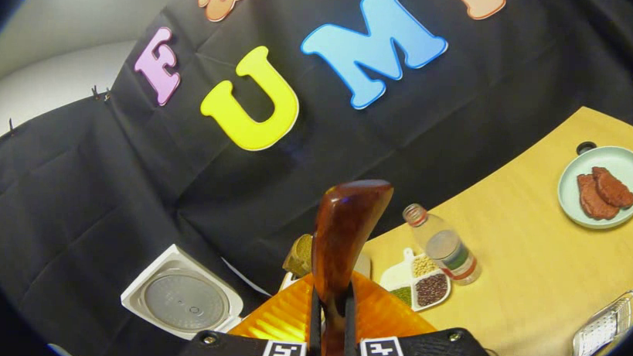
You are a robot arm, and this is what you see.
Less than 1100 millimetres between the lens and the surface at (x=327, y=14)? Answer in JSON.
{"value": true}

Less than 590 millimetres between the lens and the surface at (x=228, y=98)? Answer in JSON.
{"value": false}

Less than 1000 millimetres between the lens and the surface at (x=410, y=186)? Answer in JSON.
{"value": true}

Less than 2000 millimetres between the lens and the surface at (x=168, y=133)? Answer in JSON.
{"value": true}

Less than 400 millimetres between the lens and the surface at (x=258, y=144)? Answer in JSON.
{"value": false}

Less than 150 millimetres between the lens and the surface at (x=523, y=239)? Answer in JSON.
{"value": false}

